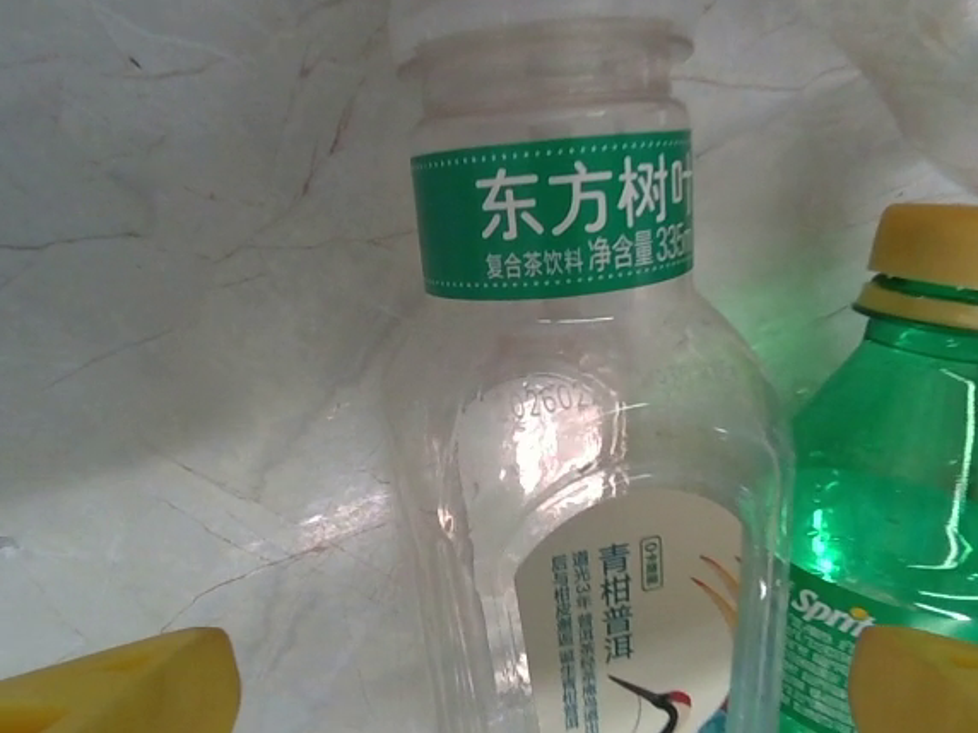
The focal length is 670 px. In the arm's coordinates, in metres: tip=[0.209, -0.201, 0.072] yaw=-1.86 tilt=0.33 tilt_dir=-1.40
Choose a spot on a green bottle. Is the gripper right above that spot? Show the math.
Green bottle: pixel (929, 523)
Where the gripper would land: (543, 664)
Gap right in the image ~ 0.071 m
Gap up in the image ~ 0.008 m
Image right, in the arm's axes = (cos(yaw), sin(yaw)) = (cos(-1.86), sin(-1.86)) = (-0.285, -0.958)
Image up, in the arm's axes = (-sin(yaw), cos(yaw)) = (0.958, -0.285)
Move = gap right * image right + gap up * image up = 0.071 * (-0.285, -0.958) + 0.008 * (0.958, -0.285) = (-0.013, -0.070) m
New position = tip + move = (0.209, -0.201) + (-0.013, -0.070) = (0.196, -0.271) m
Length of the move = sqrt((-0.013)**2 + (-0.070)**2) = 0.071 m
Lined up (within 0.02 m)? 0.071 >= 0.02, so no
